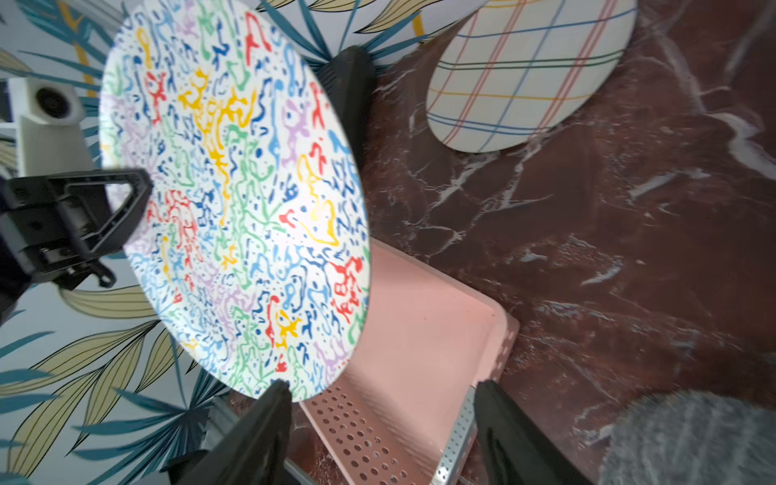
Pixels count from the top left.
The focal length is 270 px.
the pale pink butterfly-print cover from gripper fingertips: pale pink butterfly-print cover not visible
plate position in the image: (235, 201)
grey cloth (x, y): (692, 437)
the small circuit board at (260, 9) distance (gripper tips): not in frame
